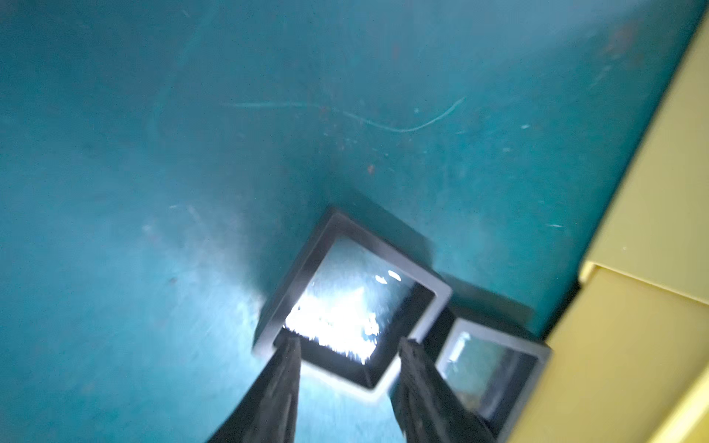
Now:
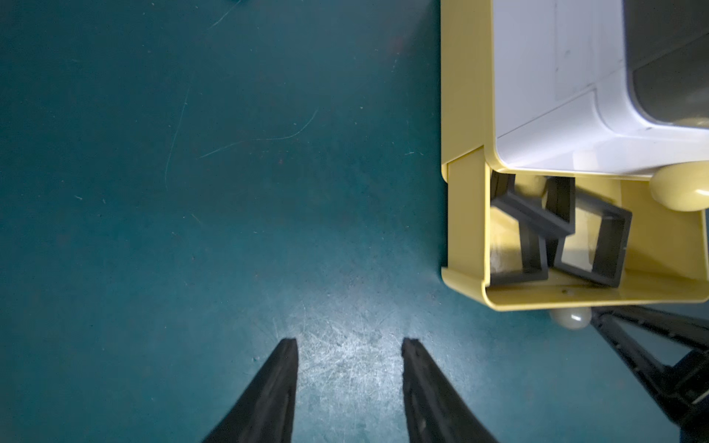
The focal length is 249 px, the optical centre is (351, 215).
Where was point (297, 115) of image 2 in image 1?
[425, 95]
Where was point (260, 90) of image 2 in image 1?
[383, 18]
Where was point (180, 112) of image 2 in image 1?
out of view
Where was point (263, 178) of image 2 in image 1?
[332, 185]
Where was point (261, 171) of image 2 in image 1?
[333, 171]
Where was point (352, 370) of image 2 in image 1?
out of view
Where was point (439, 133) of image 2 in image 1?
[602, 211]
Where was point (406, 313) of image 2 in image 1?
hidden
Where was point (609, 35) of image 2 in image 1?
out of view
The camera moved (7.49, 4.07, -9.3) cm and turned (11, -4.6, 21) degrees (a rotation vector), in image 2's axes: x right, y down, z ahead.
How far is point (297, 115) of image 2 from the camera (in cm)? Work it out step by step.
Same point in image 1: (425, 95)
Lens distortion: small, but non-square pixels can throw off triangulation
Estimated depth ≈ 21.7 cm
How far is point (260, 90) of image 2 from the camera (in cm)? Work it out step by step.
Same point in image 1: (383, 18)
Lens distortion: small, but non-square pixels can throw off triangulation
Estimated depth ≈ 21.4 cm
